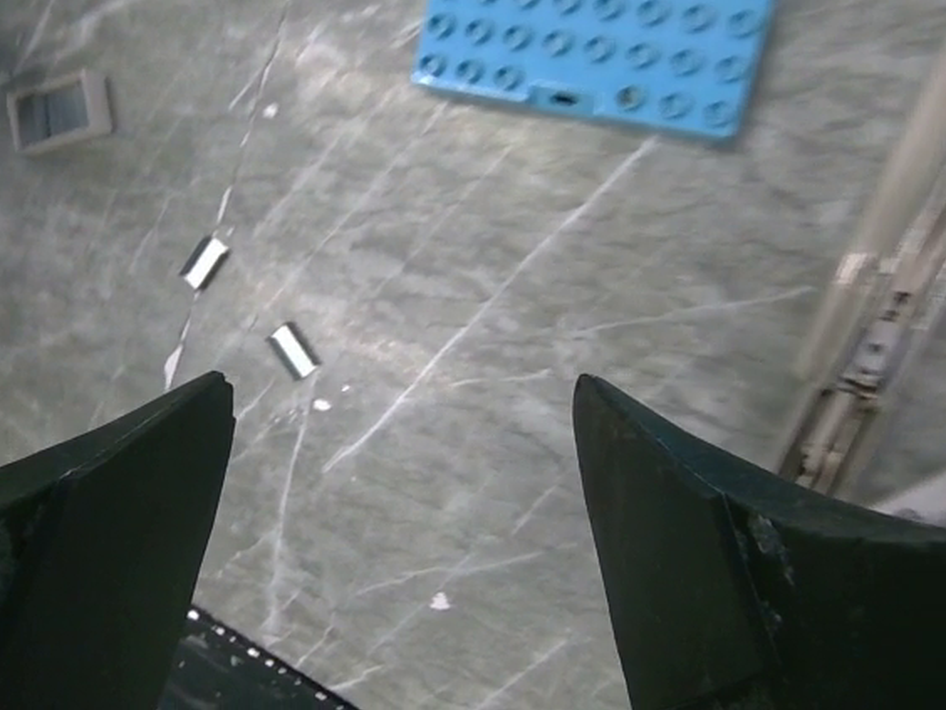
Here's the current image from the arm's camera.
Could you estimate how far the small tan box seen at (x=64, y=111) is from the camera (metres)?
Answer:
0.348 metres
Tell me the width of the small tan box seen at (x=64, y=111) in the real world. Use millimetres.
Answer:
34 millimetres
